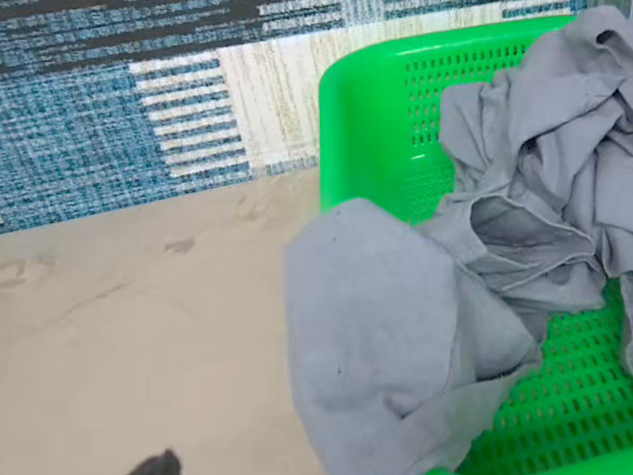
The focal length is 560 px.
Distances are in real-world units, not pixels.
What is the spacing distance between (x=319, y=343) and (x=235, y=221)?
279 millimetres

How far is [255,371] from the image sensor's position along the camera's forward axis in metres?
0.37

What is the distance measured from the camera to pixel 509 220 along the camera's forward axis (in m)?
0.26

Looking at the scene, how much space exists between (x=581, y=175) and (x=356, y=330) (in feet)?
0.61

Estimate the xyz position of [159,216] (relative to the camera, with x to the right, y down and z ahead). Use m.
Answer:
(-0.123, -0.019, 0.514)

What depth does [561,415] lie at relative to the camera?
28.3 cm

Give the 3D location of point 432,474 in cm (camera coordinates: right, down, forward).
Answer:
(3.9, 7.2, 18.7)

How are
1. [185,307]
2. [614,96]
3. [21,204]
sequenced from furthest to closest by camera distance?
[21,204] > [185,307] > [614,96]

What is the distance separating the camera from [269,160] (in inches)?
21.84

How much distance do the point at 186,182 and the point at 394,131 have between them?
20.7 cm

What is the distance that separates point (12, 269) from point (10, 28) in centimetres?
17.1

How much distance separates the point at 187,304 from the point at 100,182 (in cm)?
18.9

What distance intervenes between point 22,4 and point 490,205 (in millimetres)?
398

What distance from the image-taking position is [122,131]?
534 millimetres

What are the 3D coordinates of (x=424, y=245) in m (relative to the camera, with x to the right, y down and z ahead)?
(0.048, 0.003, 0.240)

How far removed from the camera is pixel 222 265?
0.45 metres

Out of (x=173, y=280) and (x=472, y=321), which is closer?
(x=472, y=321)

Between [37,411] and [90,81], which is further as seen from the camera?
[90,81]

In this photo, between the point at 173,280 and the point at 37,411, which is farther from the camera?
the point at 173,280

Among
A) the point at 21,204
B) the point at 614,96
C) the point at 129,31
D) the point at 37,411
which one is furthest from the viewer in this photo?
the point at 21,204

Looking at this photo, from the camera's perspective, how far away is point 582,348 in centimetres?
30.6

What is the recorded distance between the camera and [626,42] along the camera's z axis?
279 mm

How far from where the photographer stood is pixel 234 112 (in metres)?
0.53
